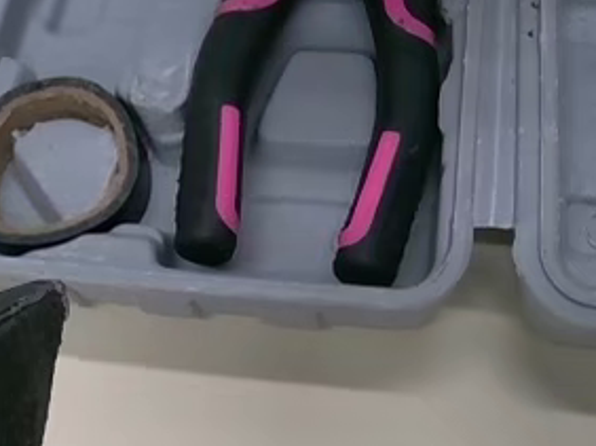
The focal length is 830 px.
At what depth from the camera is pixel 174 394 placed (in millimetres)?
169

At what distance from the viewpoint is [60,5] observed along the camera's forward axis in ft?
0.69

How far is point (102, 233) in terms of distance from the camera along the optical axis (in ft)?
0.57

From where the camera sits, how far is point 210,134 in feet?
0.57

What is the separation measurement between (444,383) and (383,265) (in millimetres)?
28

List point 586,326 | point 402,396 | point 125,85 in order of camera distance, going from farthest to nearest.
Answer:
point 125,85 → point 402,396 → point 586,326

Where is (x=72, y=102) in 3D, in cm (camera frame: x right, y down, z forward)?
(-5.1, -2.7, 18.8)

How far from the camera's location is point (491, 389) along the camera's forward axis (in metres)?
0.16

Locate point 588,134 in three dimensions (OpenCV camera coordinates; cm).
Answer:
(6.2, -1.9, 17.8)

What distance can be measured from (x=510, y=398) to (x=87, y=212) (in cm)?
9.3

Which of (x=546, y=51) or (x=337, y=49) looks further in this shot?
(x=337, y=49)

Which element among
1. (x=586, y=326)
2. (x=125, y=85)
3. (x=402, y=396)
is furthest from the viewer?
(x=125, y=85)

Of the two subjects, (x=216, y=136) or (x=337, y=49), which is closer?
(x=216, y=136)

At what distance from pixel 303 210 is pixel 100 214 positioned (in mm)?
43

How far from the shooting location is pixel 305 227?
0.584 ft

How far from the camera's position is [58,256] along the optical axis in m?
0.16

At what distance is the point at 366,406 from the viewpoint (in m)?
0.16

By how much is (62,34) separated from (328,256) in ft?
0.29

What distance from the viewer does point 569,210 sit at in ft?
0.56

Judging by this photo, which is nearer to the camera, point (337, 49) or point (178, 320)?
point (178, 320)

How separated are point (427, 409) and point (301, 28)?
95 millimetres

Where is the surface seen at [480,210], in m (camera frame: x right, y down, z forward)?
(0.035, -0.002, 0.157)
